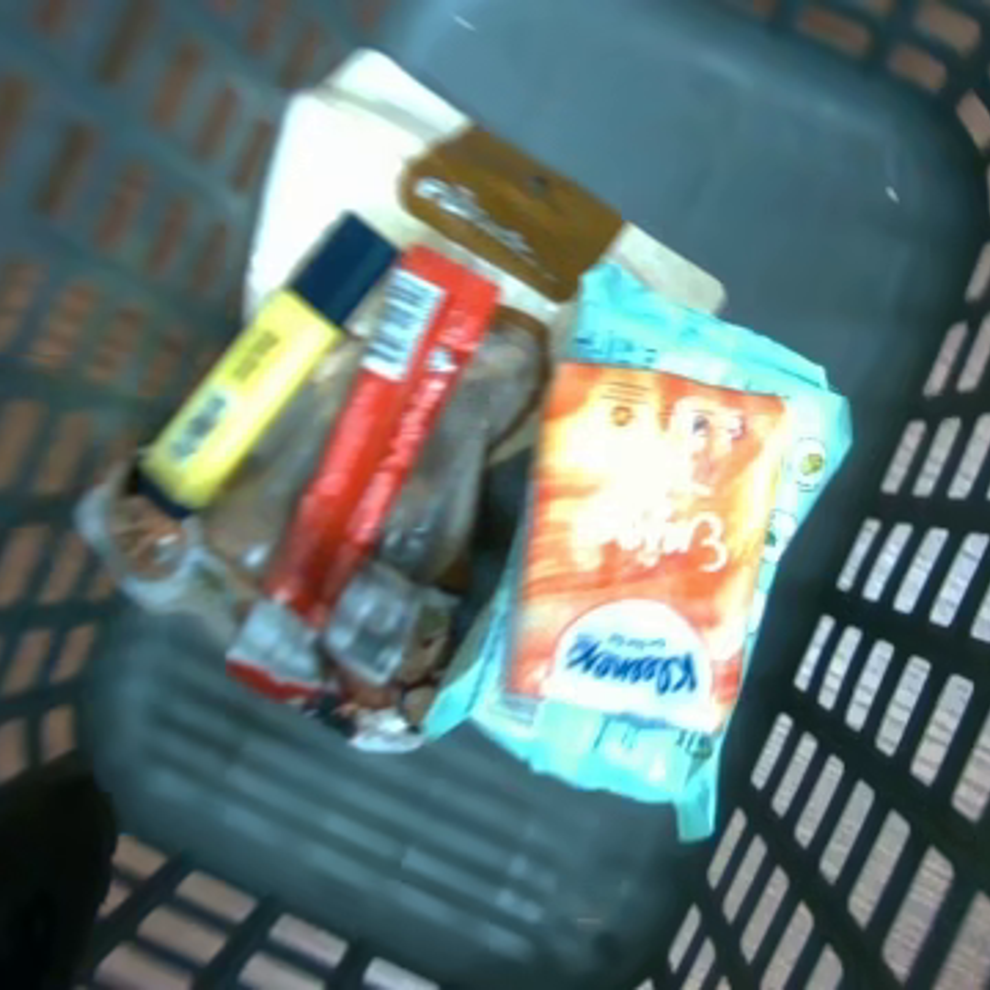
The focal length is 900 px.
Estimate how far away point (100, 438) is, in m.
0.279
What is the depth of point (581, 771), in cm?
21.4
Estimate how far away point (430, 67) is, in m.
0.327
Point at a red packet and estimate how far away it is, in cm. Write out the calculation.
Position in the image: (441, 306)
Opposite edges: (288, 604), (458, 265)
Span in the image = √((458 − 288)² + (604 − 265)²) = 379 px
Real span ≈ 12.3 cm
Depth = focal length × real span / span in the image = 900 × 12.3 / 379 = 29.2 cm
